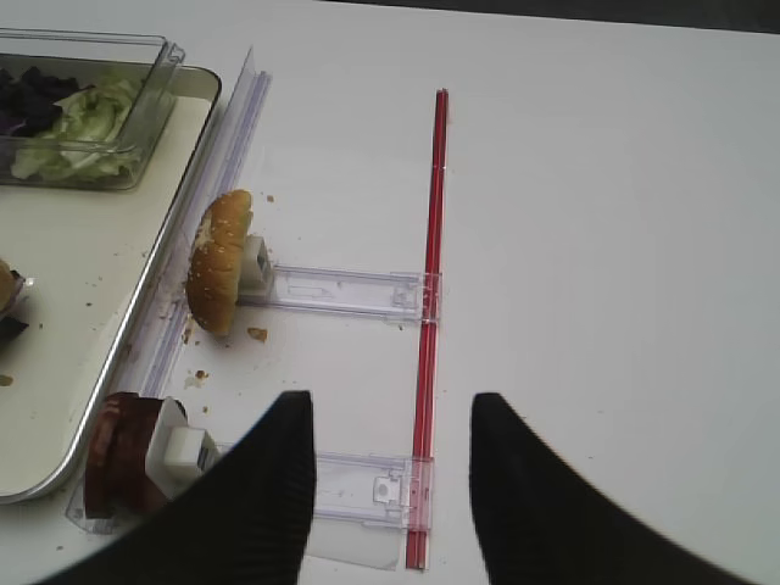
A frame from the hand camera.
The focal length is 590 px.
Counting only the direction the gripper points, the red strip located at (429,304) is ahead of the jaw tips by 27.1 centimetres.
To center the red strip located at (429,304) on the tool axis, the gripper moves 2.7 centimetres right and 9.4 centimetres down.
